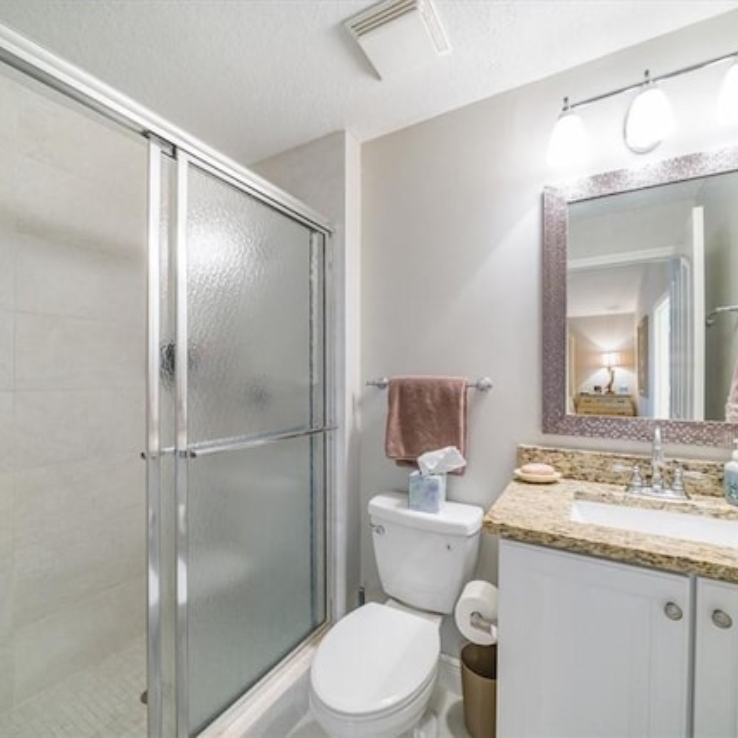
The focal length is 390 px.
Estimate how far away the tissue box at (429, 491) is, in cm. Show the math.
Edge pixels: (418, 470), (418, 511)
Real span ~ 15.2 cm
Span in pixels = 511 - 470 = 41 px
Distance from the camera = focal length * real span / span in pixels = 390 * 15.2 / 41 = 144.6 cm
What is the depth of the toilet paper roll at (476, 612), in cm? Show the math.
Edge pixels: (476, 579), (476, 645)
Real span ~ 20.4 cm
Span in pixels = 645 - 579 = 66 px
Distance from the camera = focal length * real span / span in pixels = 390 * 20.4 / 66 = 120.5 cm
